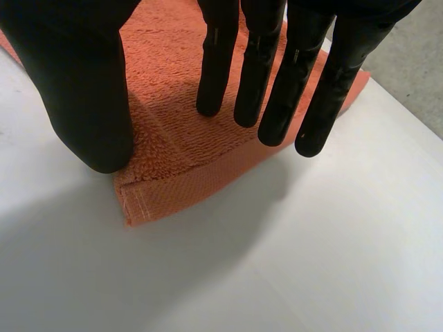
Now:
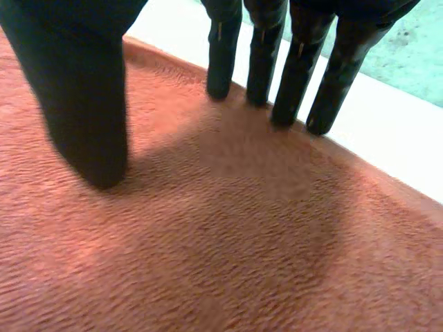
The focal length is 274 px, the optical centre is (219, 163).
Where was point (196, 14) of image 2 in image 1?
out of view
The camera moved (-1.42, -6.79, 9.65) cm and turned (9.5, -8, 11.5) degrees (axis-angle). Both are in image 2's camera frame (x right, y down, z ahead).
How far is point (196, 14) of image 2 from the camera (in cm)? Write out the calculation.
Same point in image 1: out of view, so can't triangulate
Estimated depth ≈ 53.3 cm
